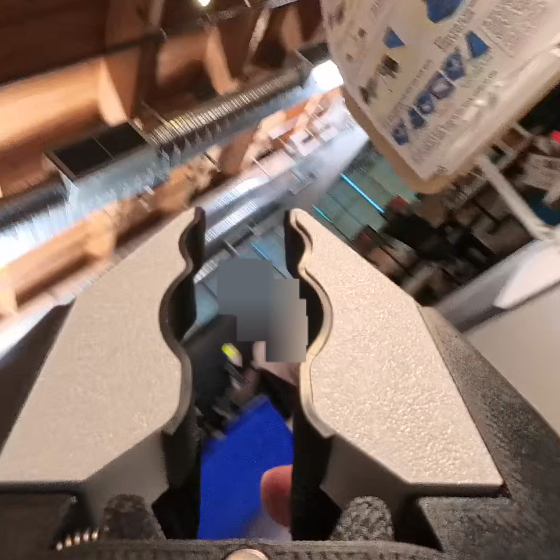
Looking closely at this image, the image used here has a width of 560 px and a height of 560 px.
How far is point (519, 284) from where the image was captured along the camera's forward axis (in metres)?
0.56

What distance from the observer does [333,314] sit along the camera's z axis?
3.79 inches

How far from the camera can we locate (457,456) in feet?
0.24

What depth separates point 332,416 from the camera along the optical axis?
0.08 meters

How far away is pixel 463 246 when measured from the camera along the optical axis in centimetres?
427.1

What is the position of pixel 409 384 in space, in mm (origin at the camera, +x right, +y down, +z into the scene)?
(22, 17, 82)

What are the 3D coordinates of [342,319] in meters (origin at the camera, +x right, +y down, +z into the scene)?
(0.012, 0.008, 0.095)

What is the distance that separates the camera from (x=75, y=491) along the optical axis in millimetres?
62

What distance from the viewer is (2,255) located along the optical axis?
9.318 feet

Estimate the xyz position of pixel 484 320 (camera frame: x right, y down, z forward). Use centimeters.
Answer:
(23.7, 4.4, 56.9)

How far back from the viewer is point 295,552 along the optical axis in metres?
0.06

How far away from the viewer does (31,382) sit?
0.250 feet
